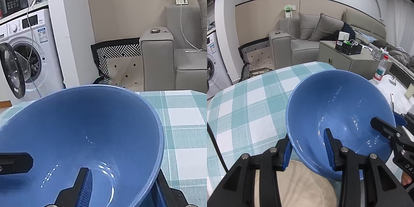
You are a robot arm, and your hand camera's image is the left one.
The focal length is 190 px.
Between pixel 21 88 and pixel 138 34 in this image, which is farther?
pixel 138 34

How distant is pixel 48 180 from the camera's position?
0.626 feet

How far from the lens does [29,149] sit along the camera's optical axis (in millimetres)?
198

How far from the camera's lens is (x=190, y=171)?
26.3cm

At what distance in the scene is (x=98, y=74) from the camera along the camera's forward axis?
1936 millimetres

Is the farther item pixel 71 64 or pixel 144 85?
pixel 71 64

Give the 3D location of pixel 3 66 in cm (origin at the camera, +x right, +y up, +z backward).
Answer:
(-89.0, 34.8, -150.4)

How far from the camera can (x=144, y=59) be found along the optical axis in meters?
1.04

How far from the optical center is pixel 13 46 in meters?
1.41

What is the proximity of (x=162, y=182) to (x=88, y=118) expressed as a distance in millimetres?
127

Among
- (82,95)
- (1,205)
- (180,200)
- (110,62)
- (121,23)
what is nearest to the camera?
(180,200)

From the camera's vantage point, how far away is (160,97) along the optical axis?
50.9 cm

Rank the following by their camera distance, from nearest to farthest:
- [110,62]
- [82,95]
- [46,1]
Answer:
[82,95]
[46,1]
[110,62]

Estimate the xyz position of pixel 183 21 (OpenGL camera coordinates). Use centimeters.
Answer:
(64.7, 70.5, -139.3)

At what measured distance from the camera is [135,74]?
1.89 metres

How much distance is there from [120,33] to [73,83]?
2.285ft

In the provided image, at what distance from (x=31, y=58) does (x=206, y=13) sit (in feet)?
4.65

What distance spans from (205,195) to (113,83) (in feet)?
5.72

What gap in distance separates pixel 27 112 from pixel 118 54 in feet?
5.63

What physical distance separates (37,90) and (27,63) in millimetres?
283

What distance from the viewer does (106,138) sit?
7.72 inches

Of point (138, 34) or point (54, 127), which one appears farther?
point (138, 34)

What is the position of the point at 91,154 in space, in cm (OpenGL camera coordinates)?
(-1.3, -5.6, -20.4)
